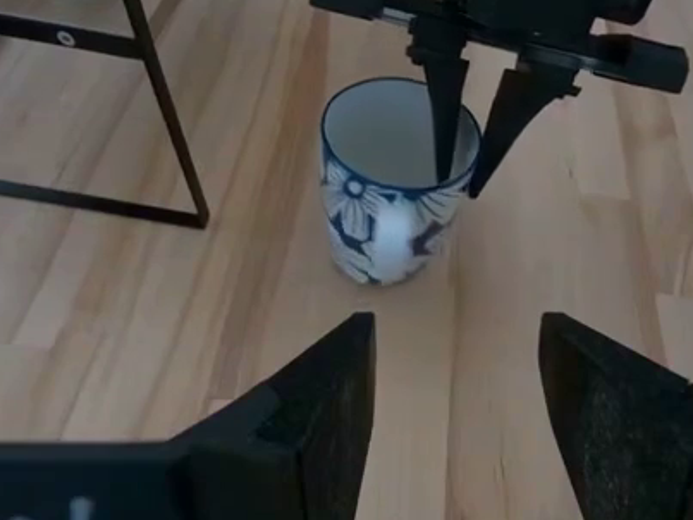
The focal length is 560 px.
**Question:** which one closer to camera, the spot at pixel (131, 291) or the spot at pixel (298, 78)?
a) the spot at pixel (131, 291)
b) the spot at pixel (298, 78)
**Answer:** a

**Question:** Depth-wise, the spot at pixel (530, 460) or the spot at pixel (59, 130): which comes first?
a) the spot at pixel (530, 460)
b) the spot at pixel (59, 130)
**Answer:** a

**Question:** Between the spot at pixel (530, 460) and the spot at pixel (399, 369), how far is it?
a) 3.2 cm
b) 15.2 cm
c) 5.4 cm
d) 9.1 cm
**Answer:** d

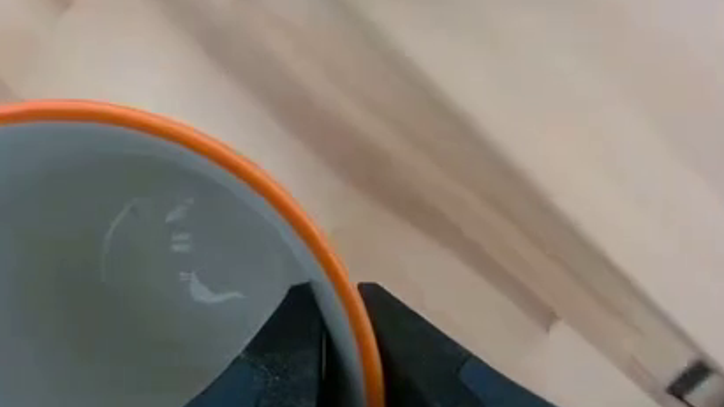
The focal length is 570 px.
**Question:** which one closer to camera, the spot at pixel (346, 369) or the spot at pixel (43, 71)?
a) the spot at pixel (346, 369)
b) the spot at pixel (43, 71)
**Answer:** a

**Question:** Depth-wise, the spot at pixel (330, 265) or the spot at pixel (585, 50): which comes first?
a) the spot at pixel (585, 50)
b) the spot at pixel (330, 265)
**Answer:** b

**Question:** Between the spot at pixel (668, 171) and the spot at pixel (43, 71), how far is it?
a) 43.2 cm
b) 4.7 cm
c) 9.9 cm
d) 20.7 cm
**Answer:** a

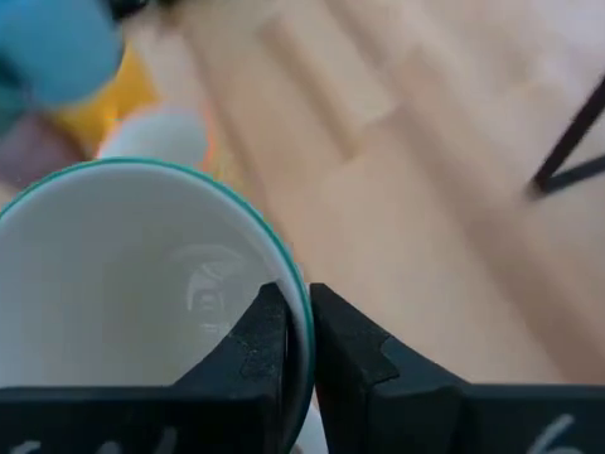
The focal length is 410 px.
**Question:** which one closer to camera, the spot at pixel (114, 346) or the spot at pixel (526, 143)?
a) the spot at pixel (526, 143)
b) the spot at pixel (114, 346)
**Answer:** b

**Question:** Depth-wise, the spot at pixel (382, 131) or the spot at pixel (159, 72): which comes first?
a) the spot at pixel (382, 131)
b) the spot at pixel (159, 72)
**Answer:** a

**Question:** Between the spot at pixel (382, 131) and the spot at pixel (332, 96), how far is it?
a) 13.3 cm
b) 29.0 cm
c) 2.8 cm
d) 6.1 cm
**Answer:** d

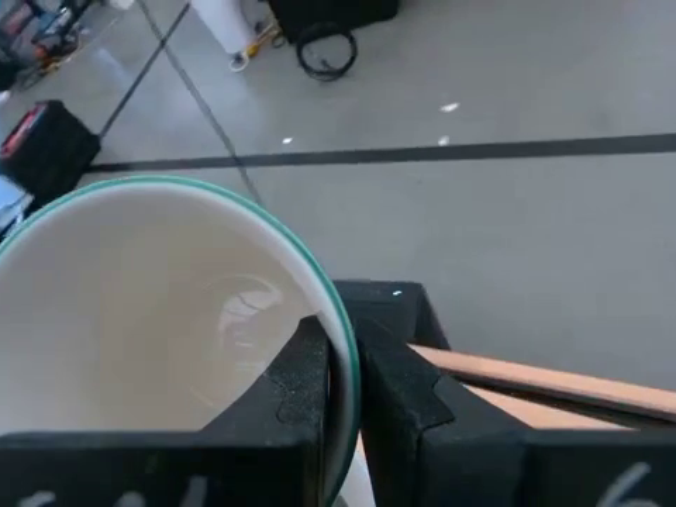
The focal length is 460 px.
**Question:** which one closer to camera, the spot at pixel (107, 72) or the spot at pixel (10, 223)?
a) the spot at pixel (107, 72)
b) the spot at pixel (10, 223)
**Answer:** b

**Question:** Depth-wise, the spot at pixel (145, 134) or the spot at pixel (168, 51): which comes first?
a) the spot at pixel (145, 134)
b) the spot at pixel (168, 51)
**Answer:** a

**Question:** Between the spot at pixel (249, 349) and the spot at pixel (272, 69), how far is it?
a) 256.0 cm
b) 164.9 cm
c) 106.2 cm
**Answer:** a

